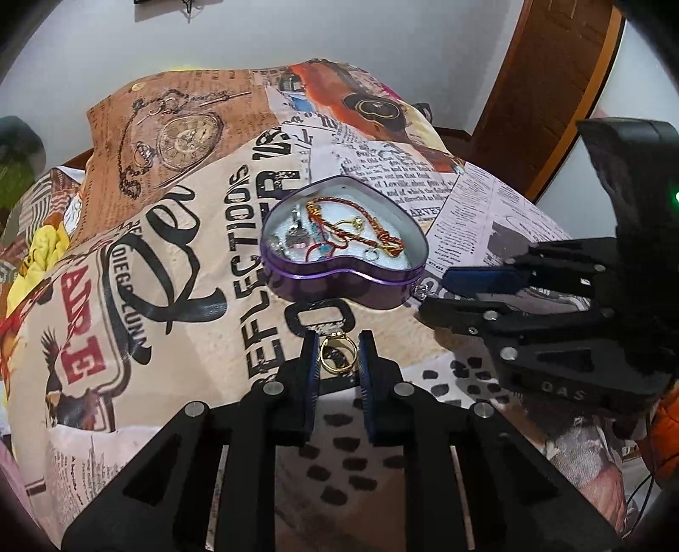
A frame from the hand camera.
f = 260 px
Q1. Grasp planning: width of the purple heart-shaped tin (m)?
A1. 0.102 m

